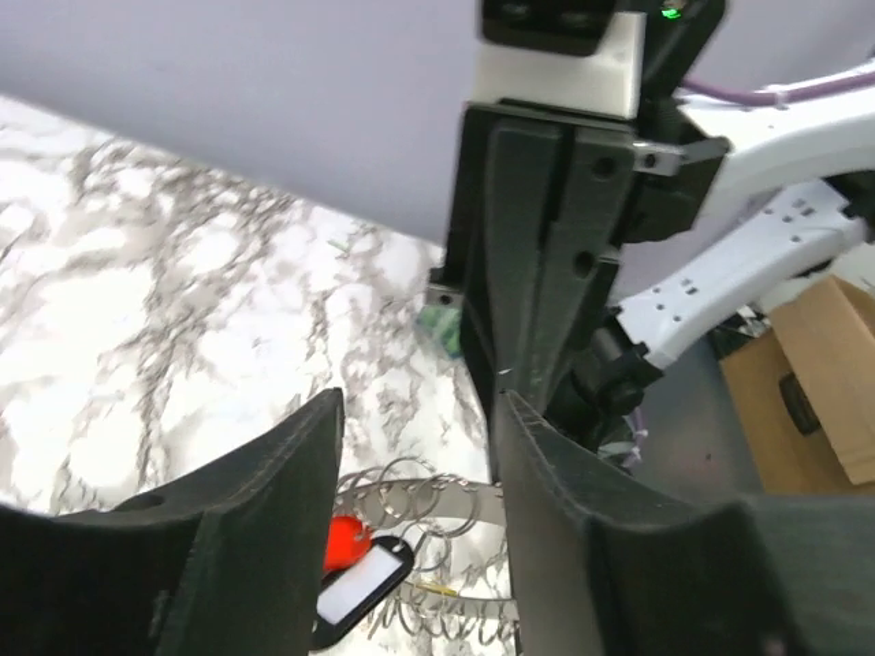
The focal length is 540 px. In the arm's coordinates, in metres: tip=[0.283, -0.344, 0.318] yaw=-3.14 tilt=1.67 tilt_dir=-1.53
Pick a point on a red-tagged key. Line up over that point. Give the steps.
Red-tagged key: pixel (347, 547)
Going straight down, the gripper lands at: (354, 514)
Offset right in the picture ≈ -0.001 m
Offset up in the picture ≈ -0.013 m
Picture right, in the arm's axes = (cos(yaw), sin(yaw)) = (cos(-3.14), sin(-3.14)) = (-1.000, -0.002)
Picture up, in the arm's axes = (-sin(yaw), cos(yaw)) = (0.002, -1.000)
Move = offset right × picture right + offset up × picture up = -0.001 × (-1.000, -0.002) + (-0.013) × (0.002, -1.000) = (0.001, 0.013) m
New position = tip + move = (0.283, -0.344) + (0.001, 0.013) = (0.284, -0.331) m
Length of the move = √(0.001² + 0.013²) = 0.013 m
Lined up already (within 0.02 m)? 0.013 < 0.02, so yes
